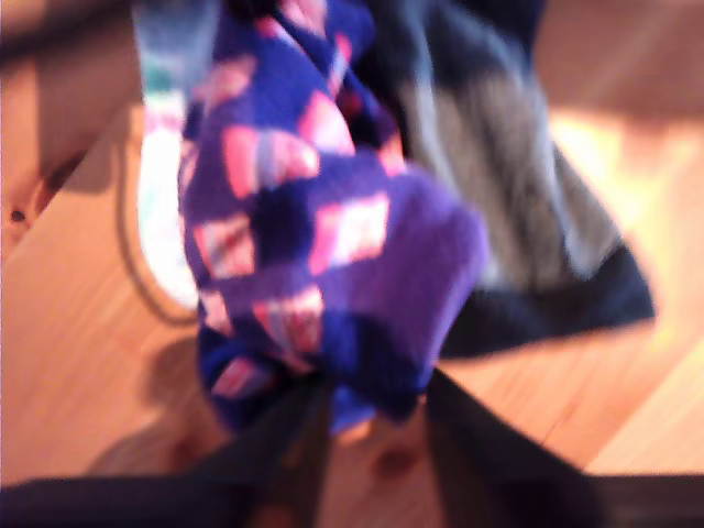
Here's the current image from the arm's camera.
[request] Of the spot at pixel column 591, row 319 and the spot at pixel column 264, row 334, which has the smaller depth?
[A] the spot at pixel column 591, row 319
[B] the spot at pixel column 264, row 334
[reply] [B] the spot at pixel column 264, row 334
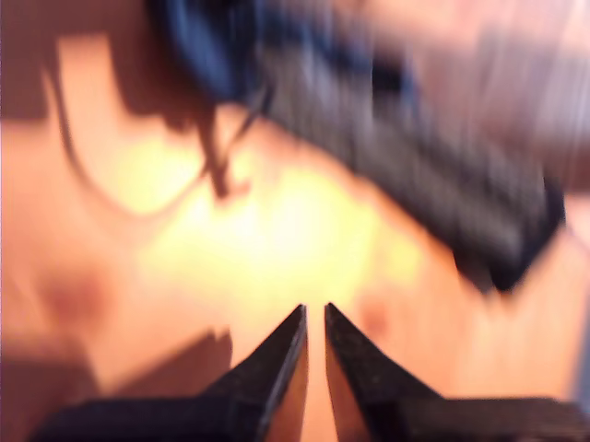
[request] Of the spot at pixel column 559, row 169 and the spot at pixel column 53, row 311, which has the smaller depth?
[A] the spot at pixel column 559, row 169
[B] the spot at pixel column 53, row 311
[reply] [B] the spot at pixel column 53, row 311
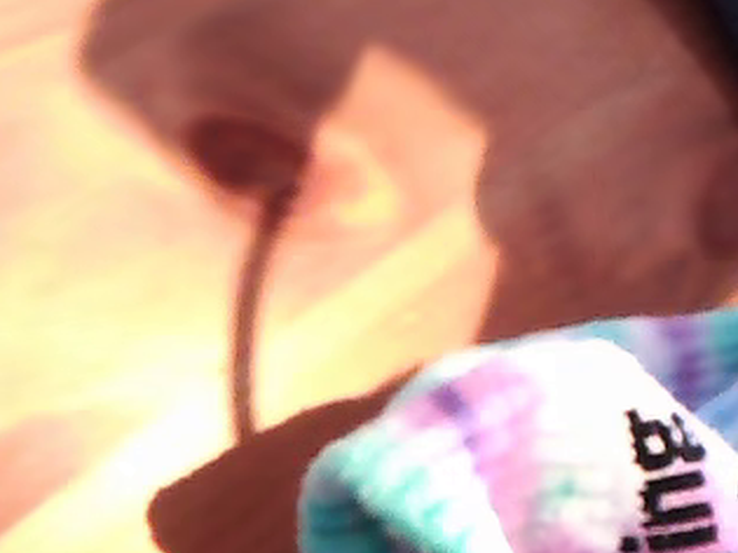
[request] Of the spot at pixel column 233, row 272 and the spot at pixel column 568, row 254, which has the smaller depth?
[A] the spot at pixel column 233, row 272
[B] the spot at pixel column 568, row 254
[reply] [A] the spot at pixel column 233, row 272
